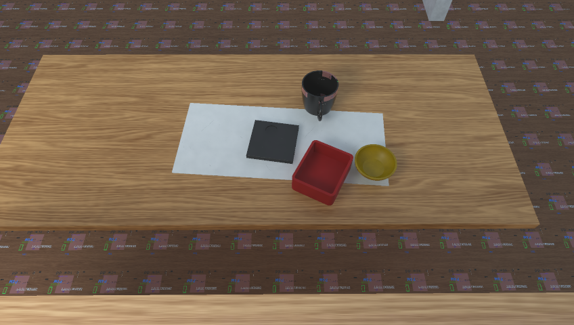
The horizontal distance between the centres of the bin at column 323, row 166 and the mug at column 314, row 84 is 240mm.
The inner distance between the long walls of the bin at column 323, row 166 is 99mm.
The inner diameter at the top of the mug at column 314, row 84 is 92mm.
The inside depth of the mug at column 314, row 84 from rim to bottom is 78mm.
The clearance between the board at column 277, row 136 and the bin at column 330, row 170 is 27mm.
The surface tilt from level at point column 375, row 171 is 0 deg.
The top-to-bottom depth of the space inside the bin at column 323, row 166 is 42mm.
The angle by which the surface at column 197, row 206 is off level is 0 deg.
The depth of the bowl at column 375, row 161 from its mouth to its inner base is 29mm.
